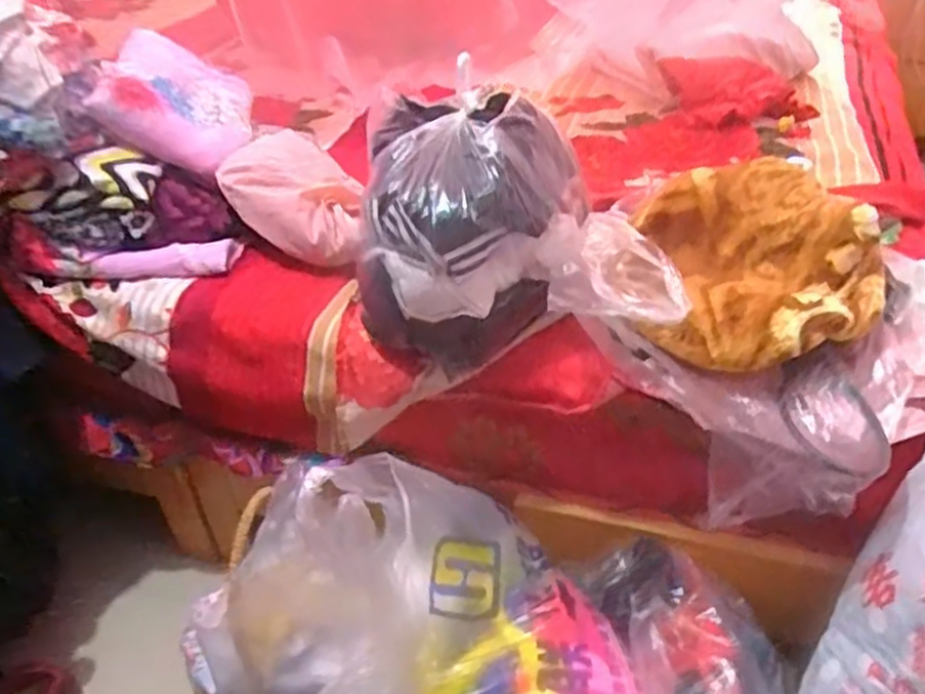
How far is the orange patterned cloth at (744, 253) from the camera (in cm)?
77.0
